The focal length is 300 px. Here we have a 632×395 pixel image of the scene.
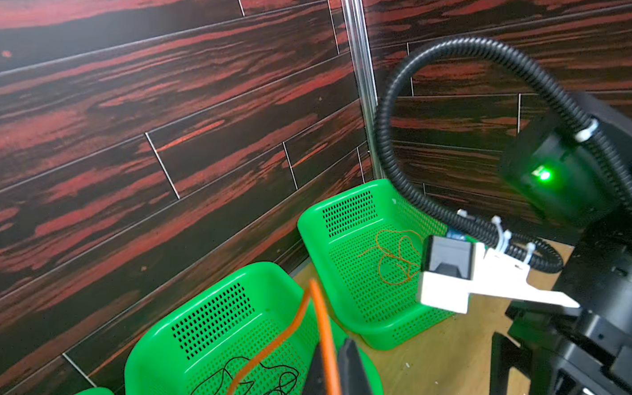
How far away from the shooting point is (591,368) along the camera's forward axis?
0.498ft

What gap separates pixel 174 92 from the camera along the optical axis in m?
0.484

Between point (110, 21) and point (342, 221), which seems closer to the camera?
point (110, 21)

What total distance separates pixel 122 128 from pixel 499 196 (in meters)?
0.725

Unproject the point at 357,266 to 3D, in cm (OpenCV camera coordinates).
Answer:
(9.1, 13.8, 64.8)

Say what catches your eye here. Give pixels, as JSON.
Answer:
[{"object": "thin orange cable", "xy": [323, 321]}]

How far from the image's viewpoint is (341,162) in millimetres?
780

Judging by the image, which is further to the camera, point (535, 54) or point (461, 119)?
point (461, 119)

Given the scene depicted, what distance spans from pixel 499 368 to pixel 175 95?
0.520 meters

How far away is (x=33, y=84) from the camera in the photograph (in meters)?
0.382

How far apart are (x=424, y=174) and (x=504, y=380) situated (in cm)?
60.8

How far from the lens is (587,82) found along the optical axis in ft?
1.475

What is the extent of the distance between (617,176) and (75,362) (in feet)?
2.153

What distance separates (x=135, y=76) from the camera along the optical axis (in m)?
0.445

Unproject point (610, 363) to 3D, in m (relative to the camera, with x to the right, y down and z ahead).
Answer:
(0.155, 0.082, 0.151)

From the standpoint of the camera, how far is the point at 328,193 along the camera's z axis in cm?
76.5

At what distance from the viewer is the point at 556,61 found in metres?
0.465

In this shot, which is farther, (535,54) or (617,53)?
(535,54)
